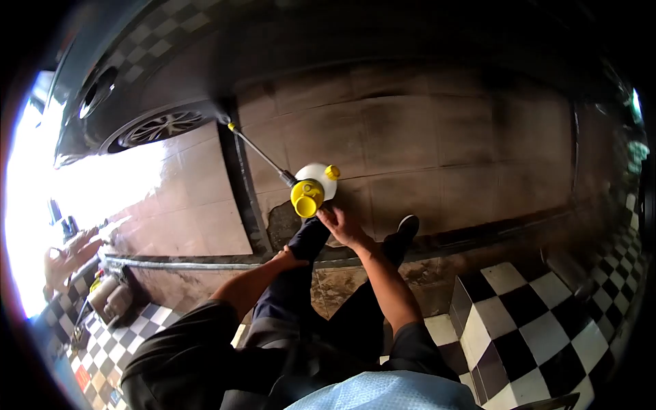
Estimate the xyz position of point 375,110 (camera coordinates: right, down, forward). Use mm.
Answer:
(210, -480, 957)

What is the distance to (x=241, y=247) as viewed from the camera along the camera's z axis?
1.221 metres

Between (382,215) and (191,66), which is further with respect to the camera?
(382,215)

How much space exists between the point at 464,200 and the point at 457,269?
18.95 inches

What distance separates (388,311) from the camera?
0.416 metres

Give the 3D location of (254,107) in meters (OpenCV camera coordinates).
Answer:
(-0.414, -0.525, 0.963)

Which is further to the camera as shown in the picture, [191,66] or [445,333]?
[445,333]

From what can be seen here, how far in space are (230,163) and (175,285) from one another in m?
1.285

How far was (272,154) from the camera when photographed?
41.00 inches

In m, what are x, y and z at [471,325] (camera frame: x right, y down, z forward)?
(0.794, 0.679, 0.868)

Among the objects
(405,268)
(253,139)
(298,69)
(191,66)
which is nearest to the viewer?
(191,66)

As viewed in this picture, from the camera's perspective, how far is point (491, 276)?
1031 mm

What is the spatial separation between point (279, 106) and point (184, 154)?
70.0 cm

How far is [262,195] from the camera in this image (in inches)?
44.04

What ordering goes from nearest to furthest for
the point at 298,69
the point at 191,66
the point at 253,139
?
the point at 191,66
the point at 298,69
the point at 253,139

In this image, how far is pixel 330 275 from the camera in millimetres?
1251

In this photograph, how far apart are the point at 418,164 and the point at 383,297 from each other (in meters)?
0.780

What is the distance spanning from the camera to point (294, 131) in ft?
3.296

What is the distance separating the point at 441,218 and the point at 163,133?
65.26 inches

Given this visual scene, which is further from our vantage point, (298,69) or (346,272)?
(346,272)

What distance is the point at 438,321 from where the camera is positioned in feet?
4.385

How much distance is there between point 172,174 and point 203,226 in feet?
1.425

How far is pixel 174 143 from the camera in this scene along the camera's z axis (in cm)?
104.1
